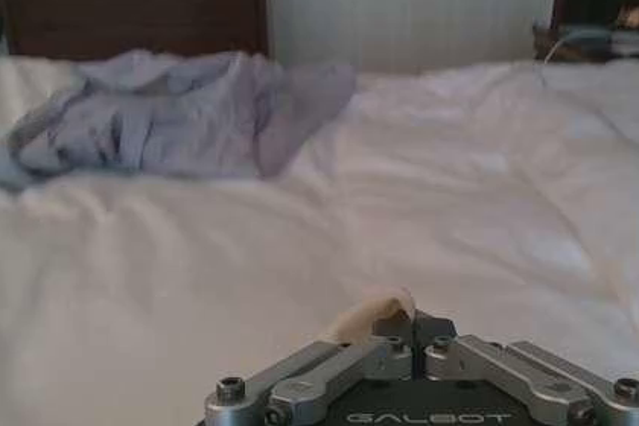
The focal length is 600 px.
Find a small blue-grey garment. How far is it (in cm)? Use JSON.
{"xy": [228, 114], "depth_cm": 89.9}
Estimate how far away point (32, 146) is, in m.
0.777
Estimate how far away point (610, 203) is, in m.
0.673
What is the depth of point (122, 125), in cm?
81.0
